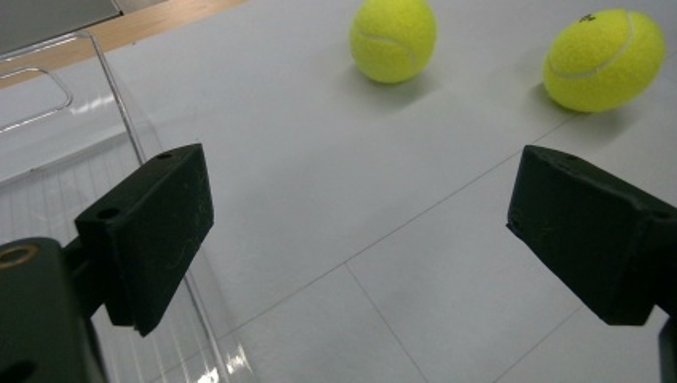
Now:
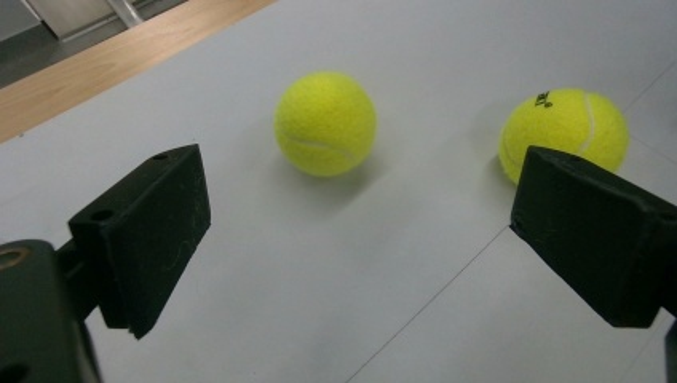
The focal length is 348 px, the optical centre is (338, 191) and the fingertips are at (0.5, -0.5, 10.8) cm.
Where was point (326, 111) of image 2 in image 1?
[398, 11]
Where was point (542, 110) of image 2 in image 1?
[586, 22]
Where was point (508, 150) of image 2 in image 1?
[552, 63]
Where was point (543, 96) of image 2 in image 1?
[589, 15]
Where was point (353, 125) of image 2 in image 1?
[419, 27]
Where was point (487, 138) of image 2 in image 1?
[537, 57]
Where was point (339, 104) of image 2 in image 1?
[409, 7]
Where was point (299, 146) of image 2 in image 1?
[372, 41]
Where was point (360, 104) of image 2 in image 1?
[426, 11]
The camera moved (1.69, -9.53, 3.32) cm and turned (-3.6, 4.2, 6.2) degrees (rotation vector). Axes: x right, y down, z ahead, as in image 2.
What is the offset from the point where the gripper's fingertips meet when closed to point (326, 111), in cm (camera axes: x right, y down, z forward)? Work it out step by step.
Same point in image 1: (398, 11)
Lens distortion: small
Corrected for the turn = (398, 11) rotated by (3.6, -4.2, -6.2) degrees = (352, -20)
Shift in y = -20 - 111 = -131 px
Pixels from centre = -20 - 191 = -211 px
Depth = (focal length × move down - pixels from centre × move ahead) / shift = (348 × (-9.53) - (-211) × 3.32) / (-131) = (-3316.44 - (-700.52)) / (-131) = -2615.92 / (-131) = 20.0 cm
Right of the camera = (x - centre x) × depth / focal length = (326 - 338) × 20.0 / 348 = -0.7 cm
Down from the camera = (y - centre y) × depth / focal length = (111 - 191) × 20.0 / 348 = -4.6 cm
From the fingertips = (right, down, depth) - fingertips = (-0.7, -4.6, 20.0) - (0.5, -0.5, 10.8) = (-1.2, -4.1, 9.2) cm
Between the fingers? no
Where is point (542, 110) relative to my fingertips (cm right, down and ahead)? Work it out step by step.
Same point in image 1: (586, 22)
Lens distortion: small
Corrected for the turn = (586, 22) rotated by (3.6, -4.2, -6.2) degrees = (537, -22)
Shift in y = -22 - 110 = -132 px
Pixels from centre = -22 - 191 = -213 px
Depth = (focal length × move down - pixels from centre × move ahead) / shift = (348 × (-9.53) - (-213) × 3.32) / (-132) = (-3316.44 - (-707.16)) / (-132) = -2609.28 / (-132) = 19.8 cm
Right of the camera = (x - centre x) × depth / focal length = (542 - 338) × 19.8 / 348 = 11.6 cm
Down from the camera = (y - centre y) × depth / focal length = (110 - 191) × 19.8 / 348 = -4.6 cm
From the fingertips = (right, down, depth) - fingertips = (11.6, -4.6, 19.8) - (0.5, -0.5, 10.8) = (11.1, -4.1, 9.0) cm
Between the fingers? no
